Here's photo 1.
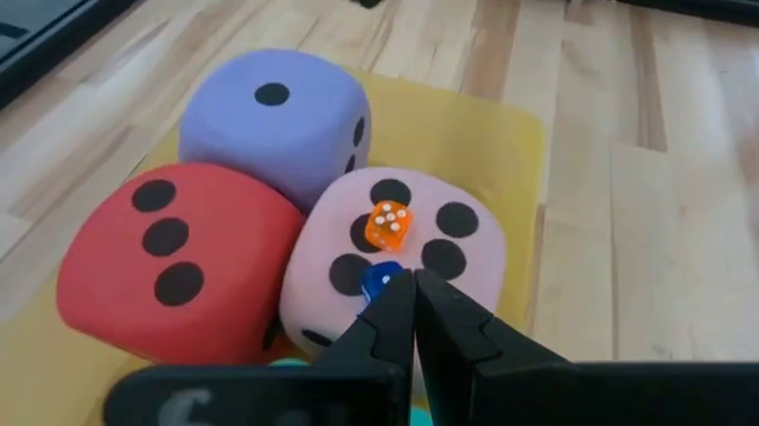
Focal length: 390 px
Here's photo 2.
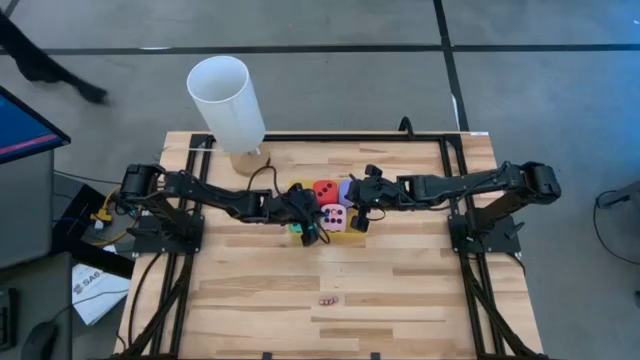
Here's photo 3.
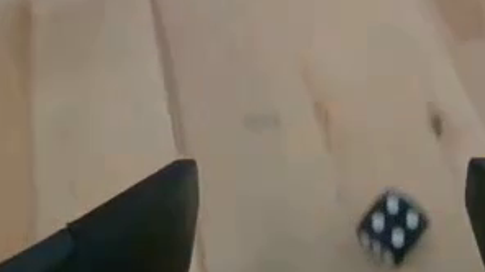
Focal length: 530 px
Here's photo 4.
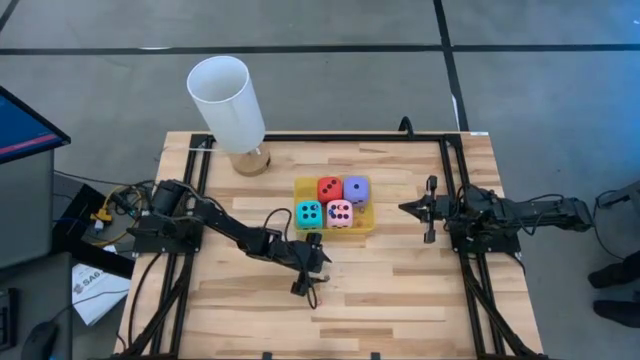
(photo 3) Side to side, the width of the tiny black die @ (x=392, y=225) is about 15 millimetres.
